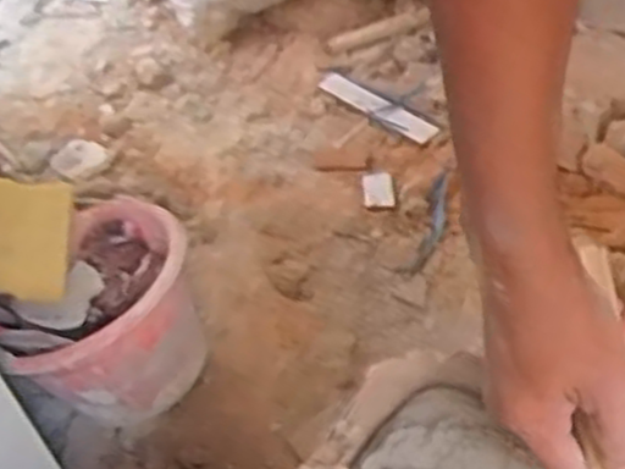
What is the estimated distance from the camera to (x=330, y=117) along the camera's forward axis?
1472 millimetres

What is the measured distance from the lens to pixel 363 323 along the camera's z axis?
1160mm

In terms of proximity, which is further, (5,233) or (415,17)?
(415,17)

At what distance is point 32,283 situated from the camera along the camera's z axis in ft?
3.411

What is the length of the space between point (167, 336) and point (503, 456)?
0.535 meters

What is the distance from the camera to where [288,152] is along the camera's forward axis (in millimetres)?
1437

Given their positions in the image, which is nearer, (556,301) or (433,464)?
(556,301)

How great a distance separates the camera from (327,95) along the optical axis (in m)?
1.502

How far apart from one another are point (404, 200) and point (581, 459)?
2.812 ft

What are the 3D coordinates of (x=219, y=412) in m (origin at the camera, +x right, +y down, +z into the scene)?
(-0.100, 0.194, 1.055)

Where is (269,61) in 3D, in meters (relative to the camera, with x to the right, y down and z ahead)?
(-0.069, -0.286, 1.599)

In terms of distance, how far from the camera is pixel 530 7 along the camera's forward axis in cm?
41.1

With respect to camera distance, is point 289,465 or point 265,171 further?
point 265,171

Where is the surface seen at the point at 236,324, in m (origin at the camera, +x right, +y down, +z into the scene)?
(-0.091, 0.109, 1.175)

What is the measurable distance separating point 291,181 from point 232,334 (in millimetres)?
308

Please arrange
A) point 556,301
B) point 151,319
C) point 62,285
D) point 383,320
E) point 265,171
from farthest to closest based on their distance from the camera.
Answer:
point 265,171 > point 383,320 > point 62,285 > point 151,319 > point 556,301

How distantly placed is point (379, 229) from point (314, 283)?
12.6 cm

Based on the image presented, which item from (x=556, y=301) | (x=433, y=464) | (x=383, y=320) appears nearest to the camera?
(x=556, y=301)

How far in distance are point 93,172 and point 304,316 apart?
0.472m

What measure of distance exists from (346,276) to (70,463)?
1.315ft

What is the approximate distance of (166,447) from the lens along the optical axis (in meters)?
1.033

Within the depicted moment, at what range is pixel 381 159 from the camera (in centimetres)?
137.3

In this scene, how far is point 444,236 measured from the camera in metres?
1.254
